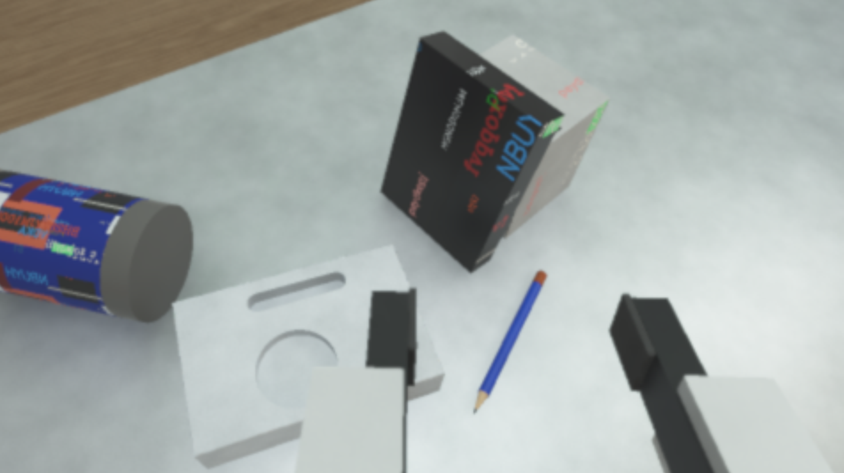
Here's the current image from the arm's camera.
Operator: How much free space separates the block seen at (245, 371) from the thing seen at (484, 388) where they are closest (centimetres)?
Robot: around 2.0 cm
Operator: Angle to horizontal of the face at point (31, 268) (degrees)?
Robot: around 55°
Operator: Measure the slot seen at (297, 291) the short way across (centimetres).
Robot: around 1.2 cm
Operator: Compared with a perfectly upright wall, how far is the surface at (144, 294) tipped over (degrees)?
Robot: around 0°
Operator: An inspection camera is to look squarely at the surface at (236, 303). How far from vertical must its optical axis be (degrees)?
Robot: around 0°
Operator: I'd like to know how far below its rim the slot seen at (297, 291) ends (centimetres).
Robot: around 1.0 cm
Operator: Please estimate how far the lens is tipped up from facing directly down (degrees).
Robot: around 34°
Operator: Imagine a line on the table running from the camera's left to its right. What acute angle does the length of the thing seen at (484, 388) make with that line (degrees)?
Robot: around 62°
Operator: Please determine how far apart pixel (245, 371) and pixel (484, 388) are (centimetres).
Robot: around 12.8 cm
